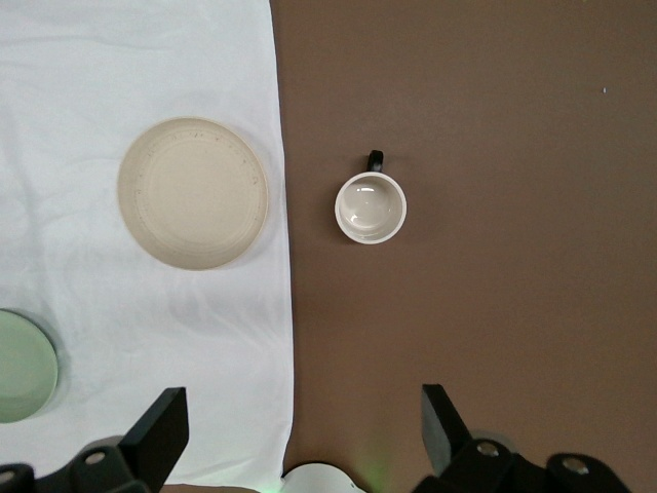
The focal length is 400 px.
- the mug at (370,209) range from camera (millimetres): 607
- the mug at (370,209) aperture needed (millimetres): 103
